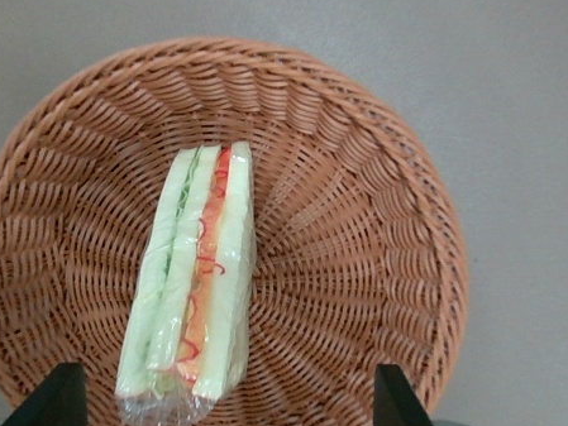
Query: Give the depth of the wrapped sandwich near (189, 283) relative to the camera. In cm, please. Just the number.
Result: 23.4
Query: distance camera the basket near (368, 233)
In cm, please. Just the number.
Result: 31.9
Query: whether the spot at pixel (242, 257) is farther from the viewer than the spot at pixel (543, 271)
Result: no
